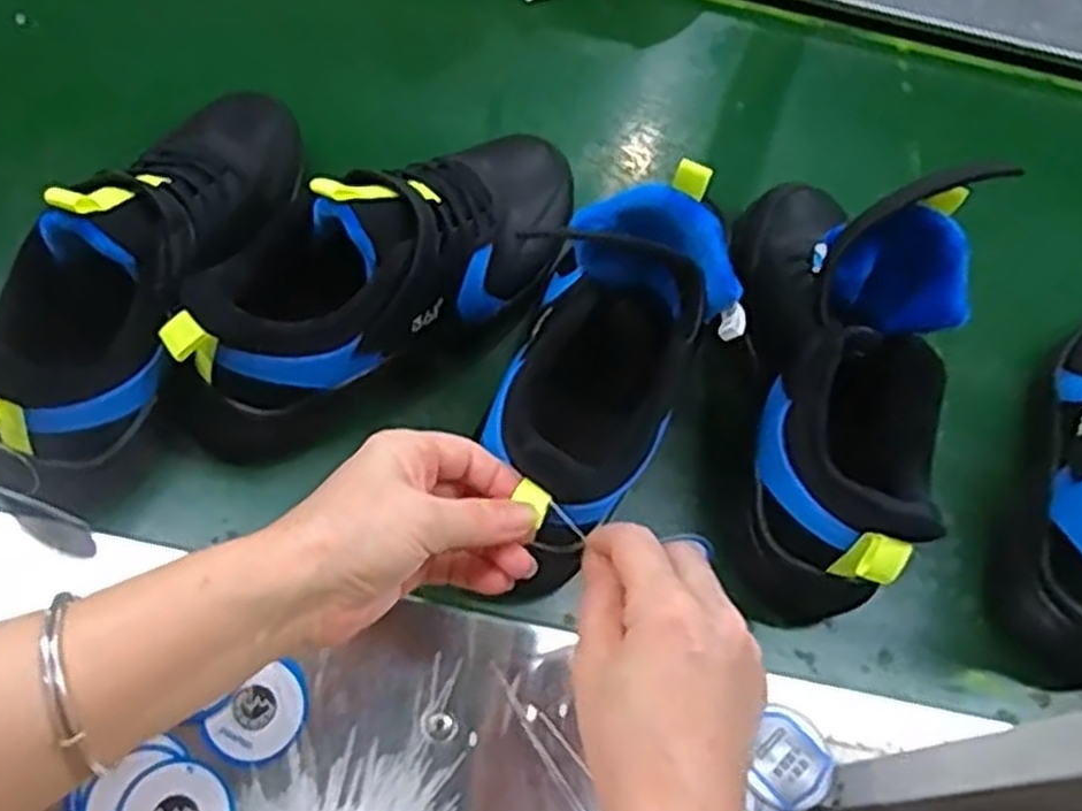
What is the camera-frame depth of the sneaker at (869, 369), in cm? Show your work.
Edge pixels: (899, 188), (802, 625)
Real span across the line of sight ≈ 25.6 cm
Span in the image = √((899 − 802)² + (625 − 188)²) = 448 px
Focal length ≈ 910 px
Depth = focal length × real span ÷ span in the image = 910 × 25.6 ÷ 448 = 52.0 cm
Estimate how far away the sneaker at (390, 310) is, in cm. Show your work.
Edge pixels: (177, 387), (570, 166)
Real span across the line of sight ≈ 25.4 cm
Span in the image = √((570 − 177)² + (387 − 166)²) = 451 px
Depth = focal length × real span ÷ span in the image = 910 × 25.4 ÷ 451 = 51.3 cm
